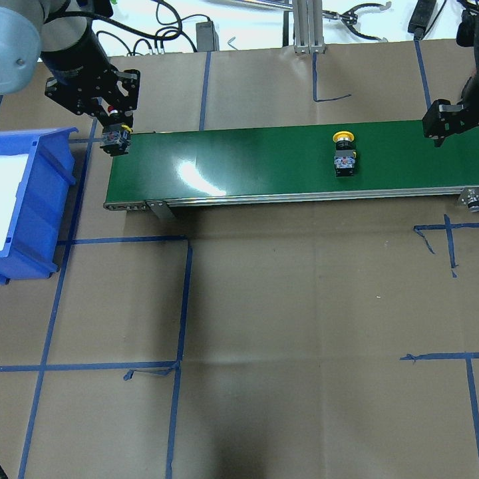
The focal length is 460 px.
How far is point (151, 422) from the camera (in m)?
0.76
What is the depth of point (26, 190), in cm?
80.7
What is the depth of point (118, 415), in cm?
76.8
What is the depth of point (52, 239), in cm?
88.5
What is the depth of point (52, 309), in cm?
85.2
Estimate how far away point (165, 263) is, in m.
0.88
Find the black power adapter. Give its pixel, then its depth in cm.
(422, 12), 119.8 cm
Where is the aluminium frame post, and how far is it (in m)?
(308, 14), 0.971 m
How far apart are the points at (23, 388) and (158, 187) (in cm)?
41.6
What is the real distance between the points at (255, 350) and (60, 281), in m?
0.40
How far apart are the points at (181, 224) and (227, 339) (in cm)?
25.1
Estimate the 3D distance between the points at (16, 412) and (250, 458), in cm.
40.3
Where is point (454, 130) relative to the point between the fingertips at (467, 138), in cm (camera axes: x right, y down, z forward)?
-4.0, 0.4, -6.8
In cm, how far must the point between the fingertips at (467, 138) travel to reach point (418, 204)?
22.7
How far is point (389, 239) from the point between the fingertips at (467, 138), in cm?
25.0
